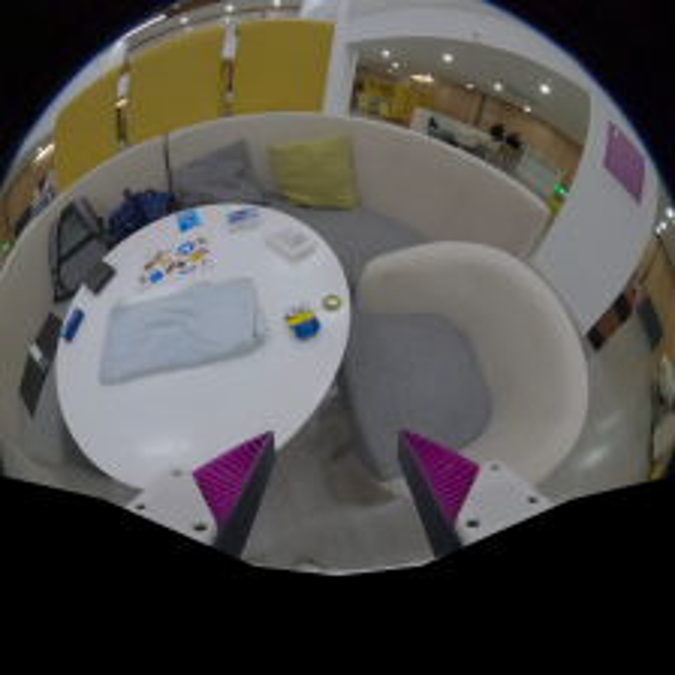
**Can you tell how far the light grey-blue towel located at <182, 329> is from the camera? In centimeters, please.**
44.7 cm.

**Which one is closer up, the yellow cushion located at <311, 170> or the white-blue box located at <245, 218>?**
The white-blue box, I think.

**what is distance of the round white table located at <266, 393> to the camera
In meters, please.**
Approximately 0.422 m.

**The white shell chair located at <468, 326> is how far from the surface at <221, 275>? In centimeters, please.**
Somewhere around 74.8 cm.

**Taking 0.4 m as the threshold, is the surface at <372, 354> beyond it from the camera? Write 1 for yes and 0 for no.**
1

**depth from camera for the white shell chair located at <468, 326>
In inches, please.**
I'd estimate 31.4 in.

